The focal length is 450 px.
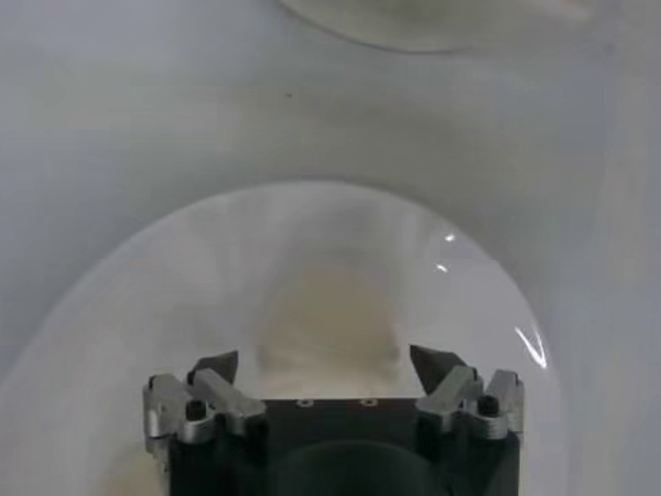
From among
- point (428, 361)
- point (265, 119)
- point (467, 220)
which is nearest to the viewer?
point (428, 361)

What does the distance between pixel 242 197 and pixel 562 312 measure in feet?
0.740

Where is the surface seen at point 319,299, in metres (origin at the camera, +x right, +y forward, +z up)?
(-0.006, 0.246, -0.029)

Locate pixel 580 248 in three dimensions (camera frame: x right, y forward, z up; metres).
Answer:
(0.169, 0.308, -0.001)

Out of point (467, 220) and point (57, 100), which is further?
point (467, 220)

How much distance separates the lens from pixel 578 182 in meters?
0.307

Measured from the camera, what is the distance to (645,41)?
322 mm

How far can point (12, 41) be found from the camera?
210mm

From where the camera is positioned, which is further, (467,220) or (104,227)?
(467,220)

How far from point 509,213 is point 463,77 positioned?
90mm

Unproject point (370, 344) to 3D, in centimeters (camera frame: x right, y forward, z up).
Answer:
(2.3, 25.7, -5.6)

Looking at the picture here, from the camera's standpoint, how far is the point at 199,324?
0.227 metres

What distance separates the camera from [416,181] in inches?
10.72

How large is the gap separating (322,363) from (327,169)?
0.110 m

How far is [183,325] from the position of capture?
0.224m

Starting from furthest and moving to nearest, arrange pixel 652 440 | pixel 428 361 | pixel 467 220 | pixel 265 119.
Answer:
pixel 652 440
pixel 467 220
pixel 265 119
pixel 428 361

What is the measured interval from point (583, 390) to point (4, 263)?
1.182ft

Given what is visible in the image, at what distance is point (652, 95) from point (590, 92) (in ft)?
0.174

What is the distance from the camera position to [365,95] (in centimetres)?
26.3

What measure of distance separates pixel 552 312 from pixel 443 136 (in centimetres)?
13.8

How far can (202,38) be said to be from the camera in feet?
0.774

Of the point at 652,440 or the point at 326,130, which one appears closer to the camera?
the point at 326,130

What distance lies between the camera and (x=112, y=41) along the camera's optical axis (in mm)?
223
